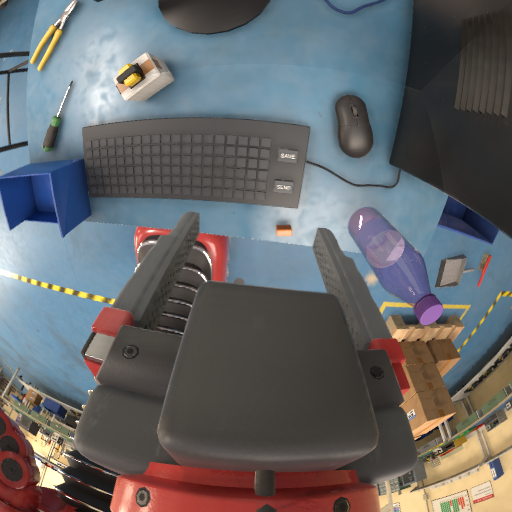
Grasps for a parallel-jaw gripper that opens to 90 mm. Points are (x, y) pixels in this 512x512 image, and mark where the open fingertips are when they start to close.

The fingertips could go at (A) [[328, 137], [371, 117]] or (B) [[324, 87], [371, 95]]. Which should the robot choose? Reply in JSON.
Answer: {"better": "A", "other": "slips"}

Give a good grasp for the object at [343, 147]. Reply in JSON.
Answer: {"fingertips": [[329, 130], [371, 123]]}

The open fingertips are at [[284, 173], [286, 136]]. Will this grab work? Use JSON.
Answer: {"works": true}

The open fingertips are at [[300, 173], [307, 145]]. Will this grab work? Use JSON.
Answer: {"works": false, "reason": "misses"}

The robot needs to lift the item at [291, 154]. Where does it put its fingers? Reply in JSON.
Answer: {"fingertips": [[280, 173], [294, 137]]}

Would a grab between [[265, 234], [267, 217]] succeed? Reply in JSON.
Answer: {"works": false, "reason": "misses"}

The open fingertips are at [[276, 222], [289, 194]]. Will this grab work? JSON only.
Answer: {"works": false, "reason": "finger_hits_object"}

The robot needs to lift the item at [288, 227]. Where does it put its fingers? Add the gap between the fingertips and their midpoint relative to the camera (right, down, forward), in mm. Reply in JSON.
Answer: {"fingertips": [[282, 240], [287, 215]], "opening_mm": 54, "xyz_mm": [55, -54, 465]}

